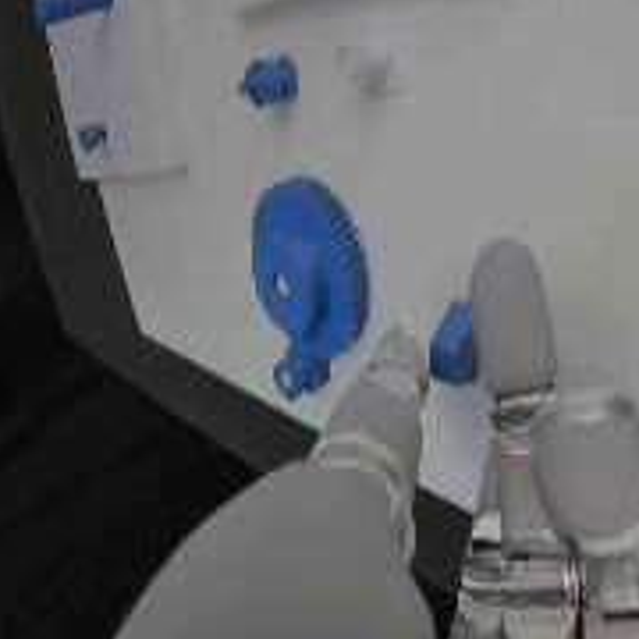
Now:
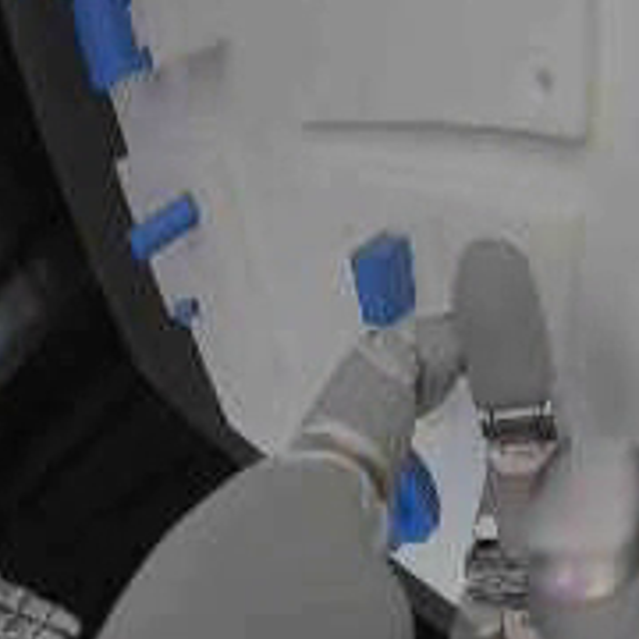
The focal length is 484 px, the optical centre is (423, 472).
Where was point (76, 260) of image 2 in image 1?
[19, 247]
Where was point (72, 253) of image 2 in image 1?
[16, 239]
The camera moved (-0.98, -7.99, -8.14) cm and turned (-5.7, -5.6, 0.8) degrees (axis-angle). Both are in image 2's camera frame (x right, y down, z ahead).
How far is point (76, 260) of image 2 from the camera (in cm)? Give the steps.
Same point in image 1: (19, 247)
Lens distortion: too large to triangulate
Estimated depth ≈ 101.0 cm
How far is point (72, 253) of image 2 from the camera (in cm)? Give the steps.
Same point in image 1: (16, 239)
Lens distortion: too large to triangulate
Estimated depth ≈ 99.6 cm
